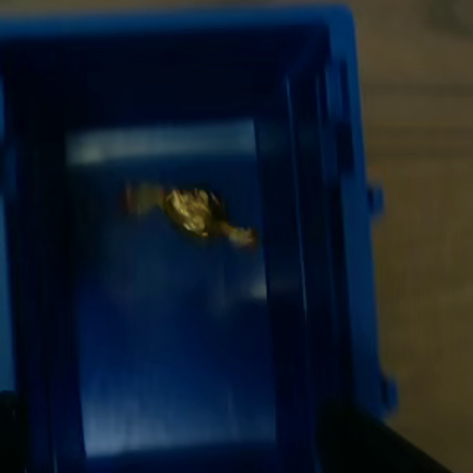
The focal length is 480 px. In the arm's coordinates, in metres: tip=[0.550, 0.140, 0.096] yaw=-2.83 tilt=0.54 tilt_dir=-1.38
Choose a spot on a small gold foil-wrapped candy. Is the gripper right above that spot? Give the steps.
Small gold foil-wrapped candy: at (189, 211)
Where the gripper would land: (163, 333)
Error right in the image ≈ 0.009 m
Error up in the image ≈ 0.050 m
Image right, in the arm's axes = (cos(yaw), sin(yaw)) = (cos(-2.83), sin(-2.83)) = (-0.952, -0.307)
Image up, in the arm's axes = (-sin(yaw), cos(yaw)) = (0.307, -0.952)
Move = error right × image right + error up × image up = 0.009 × (-0.952, -0.307) + 0.050 × (0.307, -0.952) = (0.007, -0.050) m
New position = tip + move = (0.550, 0.140) + (0.007, -0.050) = (0.557, 0.090) m
Length of the move = √(0.007² + (-0.050)²) = 0.050 m
Lined up (within 0.02 m)? 0.050 ≥ 0.02, so no
